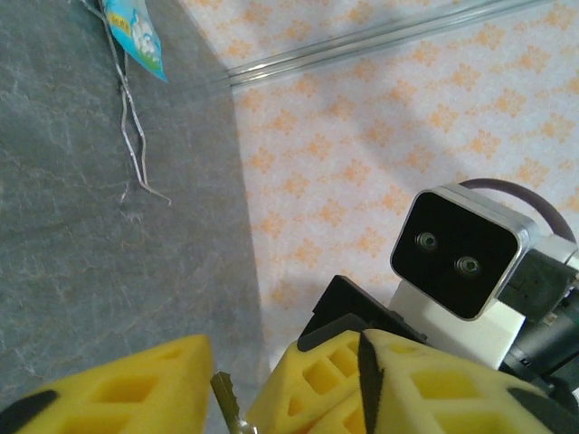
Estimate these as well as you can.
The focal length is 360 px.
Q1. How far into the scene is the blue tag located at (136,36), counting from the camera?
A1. 0.348 metres

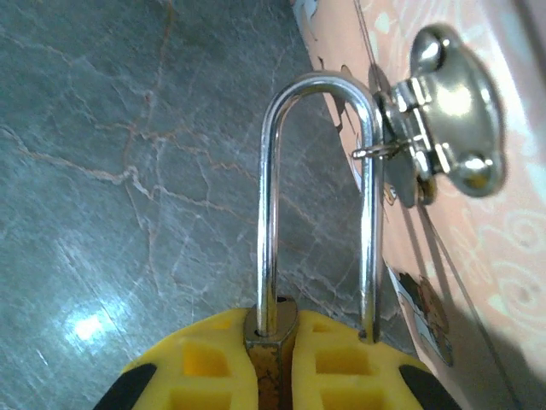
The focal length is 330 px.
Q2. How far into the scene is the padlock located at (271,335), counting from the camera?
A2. 0.076 metres

